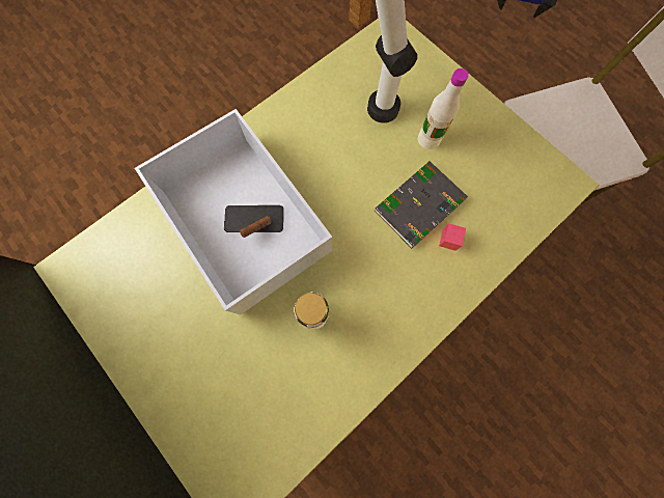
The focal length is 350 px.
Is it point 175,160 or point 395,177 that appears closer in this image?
point 175,160

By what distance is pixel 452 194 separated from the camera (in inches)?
33.81

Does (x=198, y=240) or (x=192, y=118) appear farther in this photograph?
(x=192, y=118)

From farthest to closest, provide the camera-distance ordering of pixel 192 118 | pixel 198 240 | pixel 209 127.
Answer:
pixel 192 118 → pixel 198 240 → pixel 209 127

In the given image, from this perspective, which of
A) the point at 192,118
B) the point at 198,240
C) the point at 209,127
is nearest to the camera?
the point at 209,127

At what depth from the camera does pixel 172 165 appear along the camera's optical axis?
2.674 feet

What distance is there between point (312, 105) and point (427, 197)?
402 mm

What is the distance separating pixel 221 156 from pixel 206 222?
183 mm

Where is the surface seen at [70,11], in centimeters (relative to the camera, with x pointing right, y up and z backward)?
(-152.1, 137.6, -200.9)

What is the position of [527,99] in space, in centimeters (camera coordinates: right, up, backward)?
(75.6, 58.0, -133.8)

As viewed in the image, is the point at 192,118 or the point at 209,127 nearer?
the point at 209,127

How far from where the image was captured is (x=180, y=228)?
2.474ft

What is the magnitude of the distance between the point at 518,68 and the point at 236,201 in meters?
1.885

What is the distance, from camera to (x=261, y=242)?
2.751 ft

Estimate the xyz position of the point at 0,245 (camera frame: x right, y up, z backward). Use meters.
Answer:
(-1.576, 0.017, -1.645)

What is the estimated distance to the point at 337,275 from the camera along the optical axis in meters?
0.822

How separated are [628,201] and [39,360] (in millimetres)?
2331

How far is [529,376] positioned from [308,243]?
50.17 inches

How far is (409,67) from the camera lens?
76.3 centimetres

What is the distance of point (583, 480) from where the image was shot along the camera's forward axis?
1409 millimetres

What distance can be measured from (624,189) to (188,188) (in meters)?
2.038

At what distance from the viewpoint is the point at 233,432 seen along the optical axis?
733mm

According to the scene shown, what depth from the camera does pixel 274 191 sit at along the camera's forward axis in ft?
2.865
